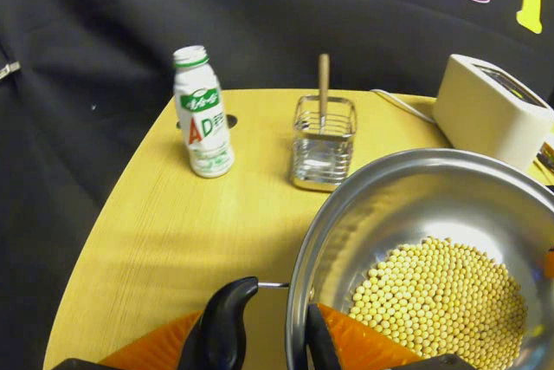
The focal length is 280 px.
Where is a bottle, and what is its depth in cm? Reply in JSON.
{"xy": [202, 113], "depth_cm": 32.4}
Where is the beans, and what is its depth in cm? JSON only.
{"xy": [441, 304], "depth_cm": 16.3}
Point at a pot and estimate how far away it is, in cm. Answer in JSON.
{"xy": [441, 247], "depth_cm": 20.2}
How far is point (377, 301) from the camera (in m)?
0.173
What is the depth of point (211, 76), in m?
0.311
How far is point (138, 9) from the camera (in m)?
0.461
